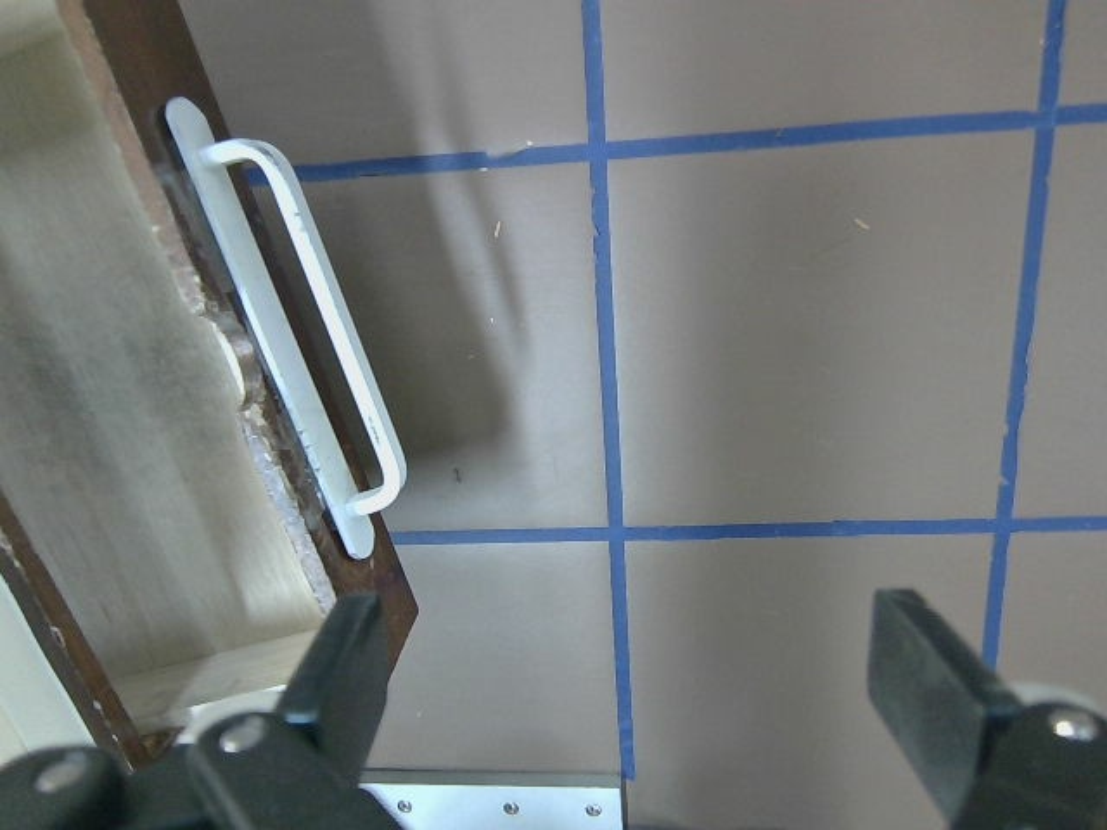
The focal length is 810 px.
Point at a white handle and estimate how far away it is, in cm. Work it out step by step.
Location: (204, 156)
Opposite edges: (228, 140), (380, 509)
Size in pixels = √((380 − 228)² + (509 − 140)²) = 399 px
Physical size ≈ 16.2 cm
Distance = focal length × physical size / size in pixels = 810 × 16.2 / 399 = 32.9 cm
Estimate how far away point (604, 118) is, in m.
0.444
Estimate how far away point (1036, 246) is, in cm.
44.3
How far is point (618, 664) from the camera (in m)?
0.552
